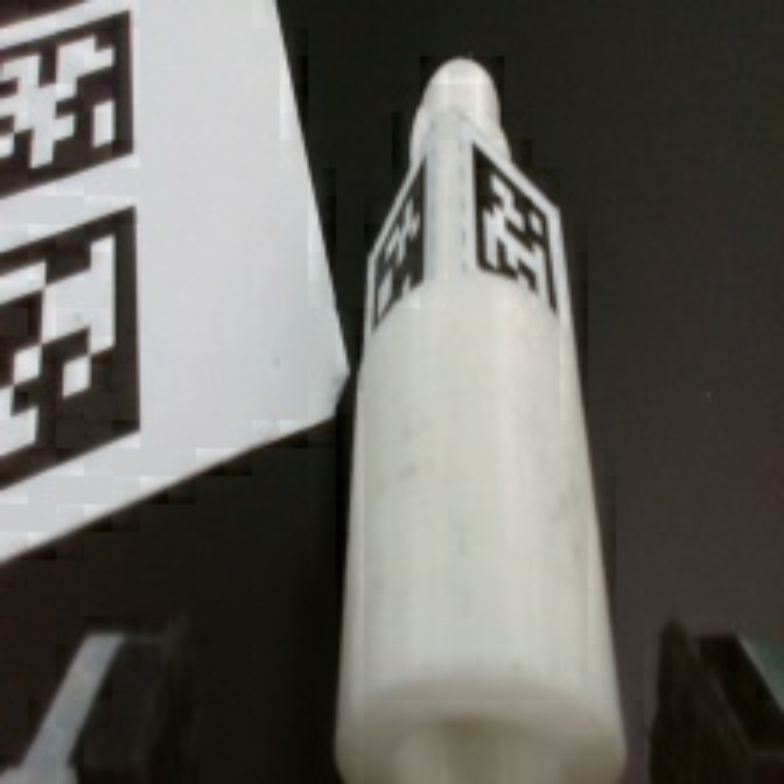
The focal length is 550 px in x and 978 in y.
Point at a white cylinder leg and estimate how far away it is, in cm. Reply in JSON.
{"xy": [474, 491], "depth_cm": 7.6}
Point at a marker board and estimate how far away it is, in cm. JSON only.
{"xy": [141, 316], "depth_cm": 14.5}
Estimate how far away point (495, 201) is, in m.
0.104
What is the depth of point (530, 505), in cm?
7.6
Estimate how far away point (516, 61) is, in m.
0.188
